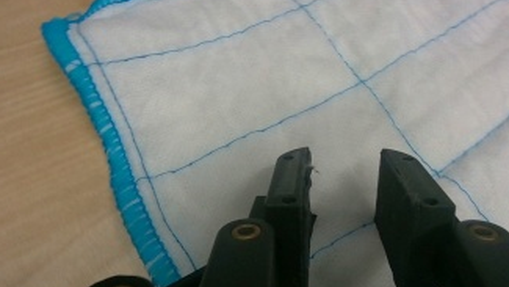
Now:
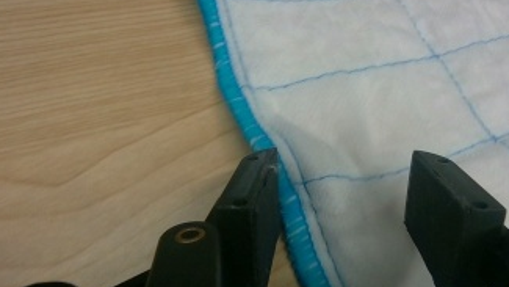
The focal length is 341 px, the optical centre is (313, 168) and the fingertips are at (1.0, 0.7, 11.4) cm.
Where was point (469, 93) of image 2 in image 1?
[402, 122]
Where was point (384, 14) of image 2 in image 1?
[297, 43]
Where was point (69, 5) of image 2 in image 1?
out of view
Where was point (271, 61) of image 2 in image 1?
[170, 136]
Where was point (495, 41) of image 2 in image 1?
[425, 47]
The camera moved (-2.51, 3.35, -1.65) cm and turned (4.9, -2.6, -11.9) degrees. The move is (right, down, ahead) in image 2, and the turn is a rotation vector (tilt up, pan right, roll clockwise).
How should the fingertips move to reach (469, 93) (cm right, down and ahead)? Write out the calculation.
Match in image 1: (402, 122)
Lens distortion: small
With the camera's turn undone = (402, 122) rotated by (-4.9, 2.6, 11.9) degrees = (423, 172)
Parallax in y = 172 - 93 = 79 px
Pixels from centre = 172 - 168 = 4 px
Depth = (focal length * move down - pixels from centre * move ahead) / parallax = (341 * 3.35 - 4 * (-1.65)) / 79 = (1142.35 - (-6.6)) / 79 = 1148.95 / 79 = 14.5 cm
Right of the camera = (x - centre x) * depth / focal length = (469 - 313) * 14.5 / 341 = 6.6 cm
Down from the camera = (y - centre y) * depth / focal length = (93 - 168) * 14.5 / 341 = -3.2 cm
Offset = (right, down, depth) - fingertips = (6.6, -3.2, 14.5) - (1.0, 0.7, 11.4) = (5.6, -3.9, 3.1) cm
Between the fingers? no
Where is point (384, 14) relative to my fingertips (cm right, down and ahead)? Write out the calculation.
Match in image 1: (297, 43)
Lens distortion: small
With the camera's turn undone = (297, 43) rotated by (-4.9, 2.6, 11.9) degrees = (335, 76)
Parallax in y = 76 - 14 = 62 px
Pixels from centre = 76 - 168 = -92 px
Depth = (focal length * move down - pixels from centre * move ahead) / parallax = (341 * 3.35 - (-92) * (-1.65)) / 62 = (1142.35 - 151.8) / 62 = 990.55 / 62 = 16.0 cm
Right of the camera = (x - centre x) * depth / focal length = (384 - 313) * 16.0 / 341 = 3.3 cm
Down from the camera = (y - centre y) * depth / focal length = (14 - 168) * 16.0 / 341 = -7.2 cm
Offset = (right, down, depth) - fingertips = (3.3, -7.2, 16.0) - (1.0, 0.7, 11.4) = (2.3, -7.9, 4.6) cm
Between the fingers? no
